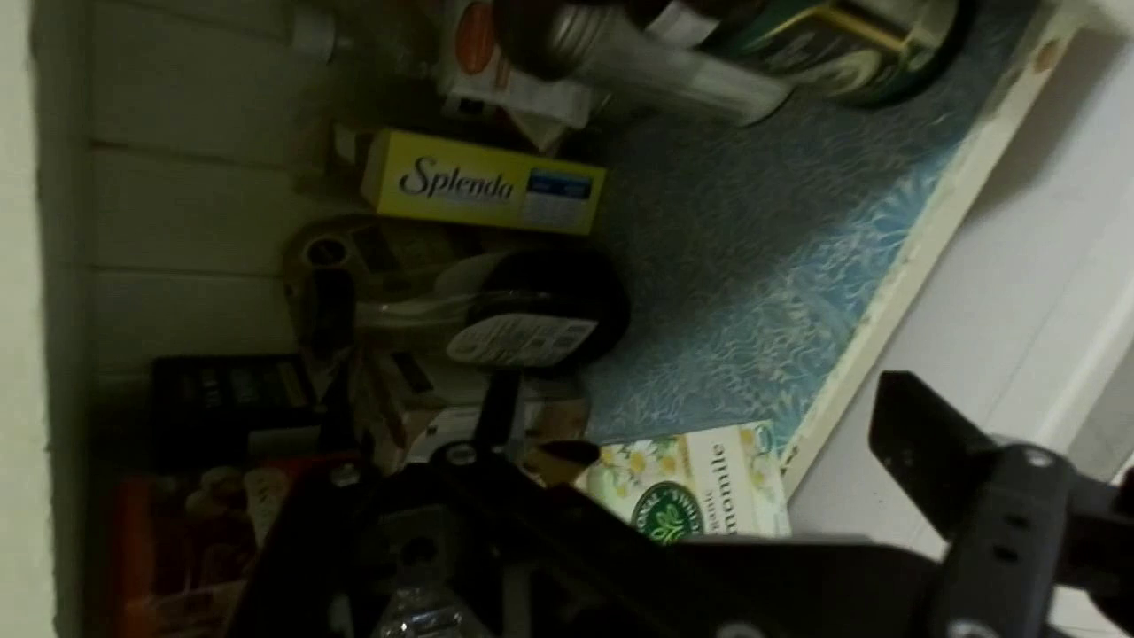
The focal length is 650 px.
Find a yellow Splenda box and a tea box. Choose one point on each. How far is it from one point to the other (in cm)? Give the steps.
Yellow Splenda box: at (482, 186), depth ≈ 38.4 cm
Tea box: at (691, 478), depth ≈ 28.3 cm
Offset across the image ≈ 18.2 cm
Depth offset = 38.4 - 28.3 = 10.1 cm
Total distance = √(offset across the image² + depth offset²) = √(18.2² + 10.1²) = 20.8 cm
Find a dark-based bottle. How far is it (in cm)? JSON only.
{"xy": [548, 310], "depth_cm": 37.1}
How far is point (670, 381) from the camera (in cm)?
38.1
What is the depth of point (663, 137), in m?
0.387
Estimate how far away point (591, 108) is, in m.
0.351
